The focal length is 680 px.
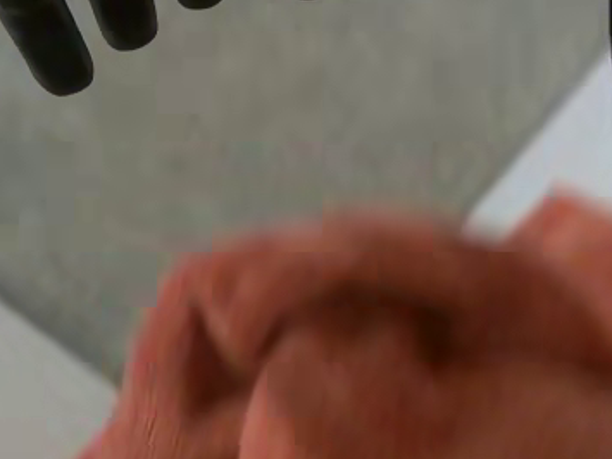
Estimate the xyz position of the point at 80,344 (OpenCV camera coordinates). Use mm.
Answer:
(-173, 88, 524)

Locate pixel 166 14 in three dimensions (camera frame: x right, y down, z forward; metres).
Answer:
(-0.103, -0.159, 0.504)

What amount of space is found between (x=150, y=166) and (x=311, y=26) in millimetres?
163

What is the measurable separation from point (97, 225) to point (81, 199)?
2.2 centimetres

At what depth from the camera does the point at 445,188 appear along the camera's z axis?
55.8cm

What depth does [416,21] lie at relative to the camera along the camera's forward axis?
0.54m

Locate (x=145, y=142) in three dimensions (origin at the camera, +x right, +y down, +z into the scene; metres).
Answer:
(-0.120, -0.066, 0.513)

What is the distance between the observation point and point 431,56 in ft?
1.78

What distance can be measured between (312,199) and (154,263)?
0.13 m

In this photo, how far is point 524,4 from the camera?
1.802ft

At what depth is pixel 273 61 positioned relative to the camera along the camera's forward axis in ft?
1.71

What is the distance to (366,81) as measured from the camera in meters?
0.54

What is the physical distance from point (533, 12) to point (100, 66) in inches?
13.66

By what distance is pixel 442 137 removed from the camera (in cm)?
55.2

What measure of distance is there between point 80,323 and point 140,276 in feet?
0.19

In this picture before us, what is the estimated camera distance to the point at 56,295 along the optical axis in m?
0.52

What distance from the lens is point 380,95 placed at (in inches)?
21.22

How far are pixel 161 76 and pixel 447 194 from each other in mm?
246
